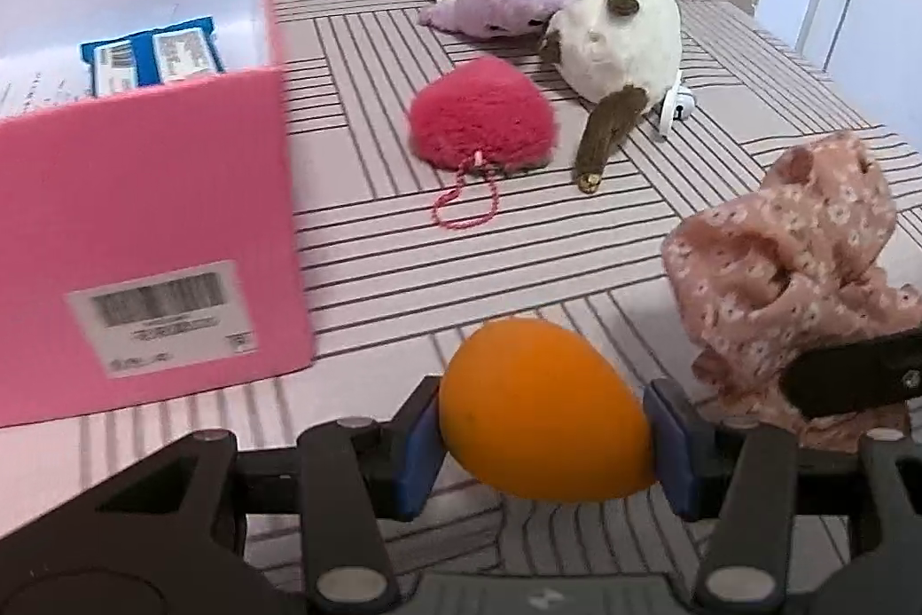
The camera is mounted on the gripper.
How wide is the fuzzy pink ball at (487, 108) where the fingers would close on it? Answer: About 64 mm.
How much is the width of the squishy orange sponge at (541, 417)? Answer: About 43 mm.
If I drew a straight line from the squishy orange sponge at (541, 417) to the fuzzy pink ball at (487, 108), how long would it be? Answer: About 177 mm.
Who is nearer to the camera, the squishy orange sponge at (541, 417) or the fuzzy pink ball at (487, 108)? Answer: The squishy orange sponge.
